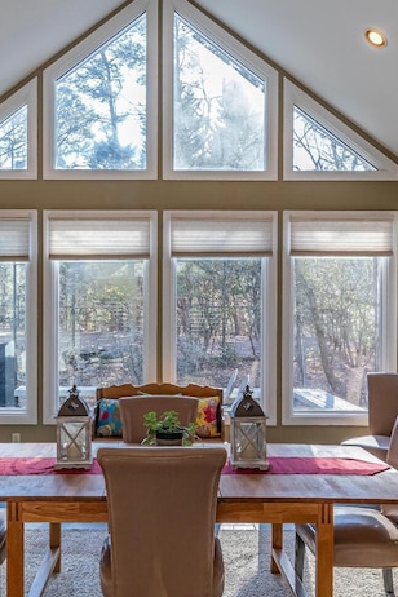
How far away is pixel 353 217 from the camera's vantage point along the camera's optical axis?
5.93 meters

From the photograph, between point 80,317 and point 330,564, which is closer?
point 330,564

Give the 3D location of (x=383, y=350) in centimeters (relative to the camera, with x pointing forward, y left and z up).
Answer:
(594, -162, -48)

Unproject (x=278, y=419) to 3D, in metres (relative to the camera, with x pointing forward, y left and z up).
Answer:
(5.74, -0.69, -1.08)

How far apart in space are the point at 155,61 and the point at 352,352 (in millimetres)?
3128

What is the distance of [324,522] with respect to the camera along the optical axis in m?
2.67

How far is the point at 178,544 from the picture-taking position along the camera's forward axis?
93.1 inches

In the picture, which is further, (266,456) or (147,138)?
(147,138)

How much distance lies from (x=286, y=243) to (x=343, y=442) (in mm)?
1793

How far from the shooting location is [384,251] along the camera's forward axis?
5.97m

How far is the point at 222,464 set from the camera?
2.32 meters

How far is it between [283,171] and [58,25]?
2253 mm

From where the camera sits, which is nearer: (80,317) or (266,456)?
(266,456)

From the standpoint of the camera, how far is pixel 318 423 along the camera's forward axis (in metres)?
5.77

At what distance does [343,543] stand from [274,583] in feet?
3.03

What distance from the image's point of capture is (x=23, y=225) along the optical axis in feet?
18.4

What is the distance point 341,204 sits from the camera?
5.93m

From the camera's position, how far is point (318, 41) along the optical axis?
5.01 m

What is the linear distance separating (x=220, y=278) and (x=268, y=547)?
2.49 metres

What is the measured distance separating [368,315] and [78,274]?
263cm

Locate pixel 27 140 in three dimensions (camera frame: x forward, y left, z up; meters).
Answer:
(5.67, 1.53, 1.40)
